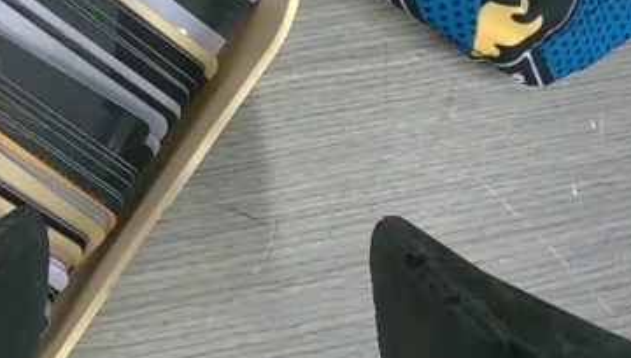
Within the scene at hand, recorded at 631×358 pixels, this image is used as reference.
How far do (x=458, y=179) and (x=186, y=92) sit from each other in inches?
3.81

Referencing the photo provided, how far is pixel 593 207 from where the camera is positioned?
0.262 meters

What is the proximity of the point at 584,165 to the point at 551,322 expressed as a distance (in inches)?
6.89

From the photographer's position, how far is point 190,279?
0.750ft

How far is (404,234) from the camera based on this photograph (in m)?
0.131

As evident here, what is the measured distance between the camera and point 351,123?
9.23 inches

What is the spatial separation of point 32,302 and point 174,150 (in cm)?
8.0

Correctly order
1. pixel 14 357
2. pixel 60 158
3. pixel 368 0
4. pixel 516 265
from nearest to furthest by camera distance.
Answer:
pixel 14 357 → pixel 60 158 → pixel 368 0 → pixel 516 265

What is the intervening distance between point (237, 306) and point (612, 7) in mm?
144

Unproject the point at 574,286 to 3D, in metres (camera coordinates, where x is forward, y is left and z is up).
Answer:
(0.265, -0.084, -0.035)

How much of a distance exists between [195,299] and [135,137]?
61mm

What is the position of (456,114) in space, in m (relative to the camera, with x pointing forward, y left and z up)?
(0.244, -0.043, 0.020)

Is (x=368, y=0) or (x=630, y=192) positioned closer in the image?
(x=368, y=0)

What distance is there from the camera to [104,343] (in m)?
0.224

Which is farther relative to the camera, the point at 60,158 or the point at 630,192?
the point at 630,192

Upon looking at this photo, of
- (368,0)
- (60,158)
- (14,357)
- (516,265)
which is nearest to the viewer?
(14,357)

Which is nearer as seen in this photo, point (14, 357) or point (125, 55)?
point (14, 357)

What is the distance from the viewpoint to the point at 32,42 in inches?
7.20

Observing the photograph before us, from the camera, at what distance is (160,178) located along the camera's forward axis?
0.649 feet

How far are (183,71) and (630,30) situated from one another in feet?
0.455

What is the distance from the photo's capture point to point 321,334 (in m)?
0.243

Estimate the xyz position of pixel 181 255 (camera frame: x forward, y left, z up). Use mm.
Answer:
(227, 41, -23)

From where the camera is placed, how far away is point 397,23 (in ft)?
0.765
